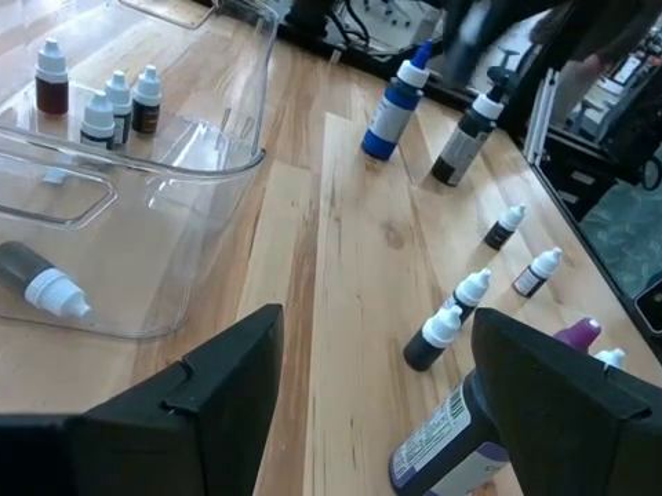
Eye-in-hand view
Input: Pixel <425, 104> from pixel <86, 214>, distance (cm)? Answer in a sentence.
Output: Between pixel <425, 104> and pixel <86, 214>, the distance is 59.1 centimeters.
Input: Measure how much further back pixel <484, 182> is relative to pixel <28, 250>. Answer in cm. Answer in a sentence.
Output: The range offset of pixel <484, 182> beyond pixel <28, 250> is 34.8 centimeters.
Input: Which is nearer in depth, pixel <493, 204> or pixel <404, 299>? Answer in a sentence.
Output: Looking at pixel <493, 204> and pixel <404, 299>, what sits nearer the lens is pixel <404, 299>.
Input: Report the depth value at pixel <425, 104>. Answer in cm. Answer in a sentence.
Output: Along the camera's viewing axis, pixel <425, 104> is 66.7 centimeters out.
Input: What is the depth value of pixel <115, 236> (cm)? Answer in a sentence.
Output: The camera sees pixel <115, 236> at a depth of 17.4 centimeters.
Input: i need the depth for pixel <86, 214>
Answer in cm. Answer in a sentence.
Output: The z-distance from the camera to pixel <86, 214> is 16.2 centimeters.
